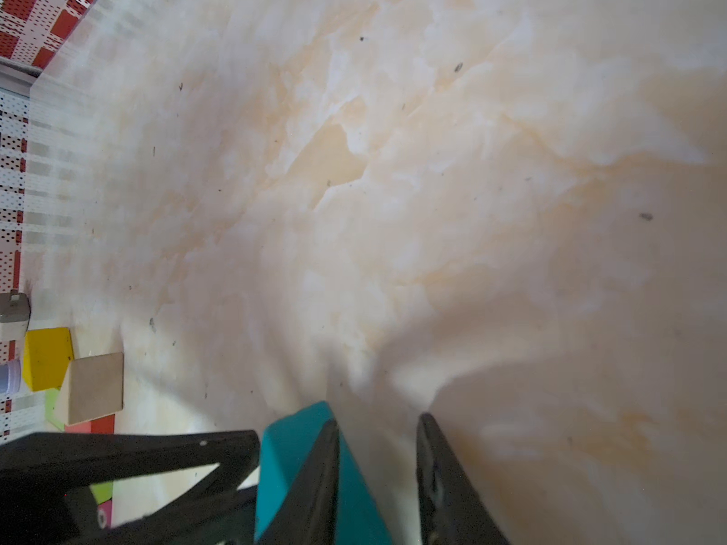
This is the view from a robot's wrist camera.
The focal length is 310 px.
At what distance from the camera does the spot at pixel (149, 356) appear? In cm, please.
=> 21.1 cm.
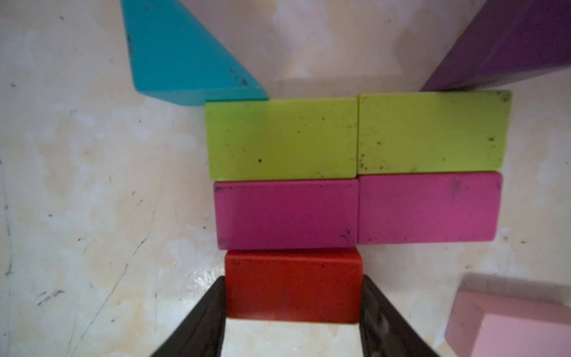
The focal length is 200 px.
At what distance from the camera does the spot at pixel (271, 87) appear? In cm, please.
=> 9.1 cm.
